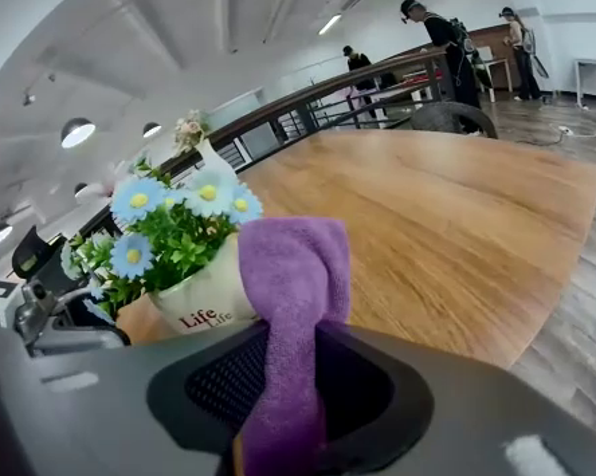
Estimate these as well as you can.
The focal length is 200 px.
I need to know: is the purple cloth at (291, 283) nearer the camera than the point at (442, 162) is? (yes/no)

yes

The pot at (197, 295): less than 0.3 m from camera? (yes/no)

yes

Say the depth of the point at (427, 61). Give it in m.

The point at (427, 61) sits about 0.982 m away.

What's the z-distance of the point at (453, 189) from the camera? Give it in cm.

Around 22.8 cm.

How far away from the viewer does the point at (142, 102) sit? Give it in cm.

The depth is 371.6 cm.

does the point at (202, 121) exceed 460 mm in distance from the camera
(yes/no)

yes

